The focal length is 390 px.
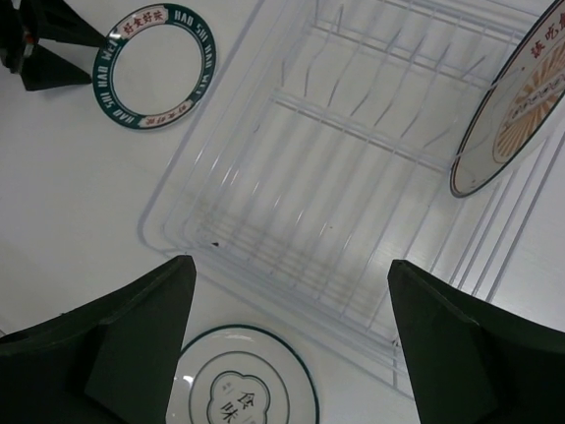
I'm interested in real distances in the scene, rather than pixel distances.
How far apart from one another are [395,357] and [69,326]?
38.3 centimetres

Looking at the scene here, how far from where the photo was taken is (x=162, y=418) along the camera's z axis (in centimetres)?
11.8

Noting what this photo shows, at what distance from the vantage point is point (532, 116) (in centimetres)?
28.9

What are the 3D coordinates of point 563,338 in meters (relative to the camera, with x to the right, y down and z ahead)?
(0.056, 0.025, 0.074)

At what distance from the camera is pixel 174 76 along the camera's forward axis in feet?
1.714

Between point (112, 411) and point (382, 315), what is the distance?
0.366m

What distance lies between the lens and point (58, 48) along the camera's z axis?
0.574 meters

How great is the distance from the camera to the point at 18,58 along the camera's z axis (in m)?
0.472

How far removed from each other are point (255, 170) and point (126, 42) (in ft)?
0.904

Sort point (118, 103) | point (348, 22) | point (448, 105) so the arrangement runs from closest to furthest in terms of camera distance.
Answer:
point (448, 105), point (348, 22), point (118, 103)

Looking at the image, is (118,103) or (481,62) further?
(118,103)

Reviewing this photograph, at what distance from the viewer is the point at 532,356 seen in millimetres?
60

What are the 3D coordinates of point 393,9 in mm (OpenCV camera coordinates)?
(138, -252, 473)

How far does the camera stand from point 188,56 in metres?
0.523

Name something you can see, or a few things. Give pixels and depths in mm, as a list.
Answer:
- rack (348, 121): 461 mm
- orange sunburst plate (530, 95): 315 mm

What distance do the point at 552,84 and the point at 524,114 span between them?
0.030 meters

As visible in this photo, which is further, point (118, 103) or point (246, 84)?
point (118, 103)

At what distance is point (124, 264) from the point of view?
49.2 cm
